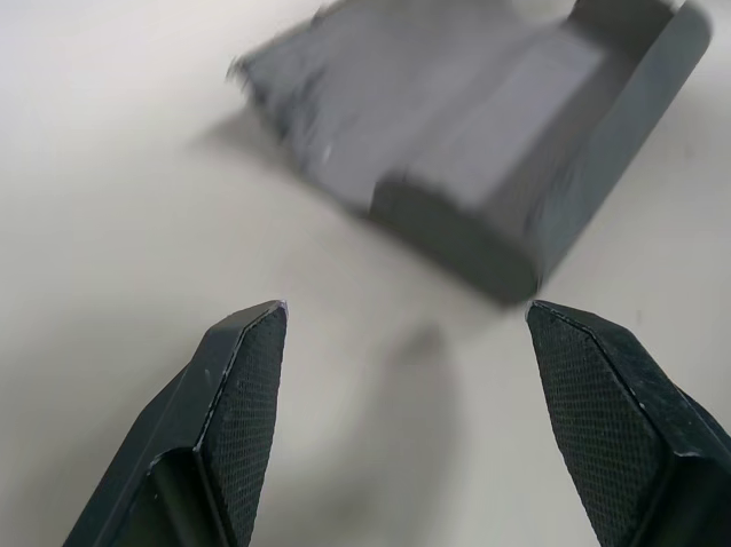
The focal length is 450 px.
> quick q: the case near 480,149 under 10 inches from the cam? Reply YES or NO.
YES
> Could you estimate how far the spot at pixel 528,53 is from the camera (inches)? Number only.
8
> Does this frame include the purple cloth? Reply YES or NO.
NO
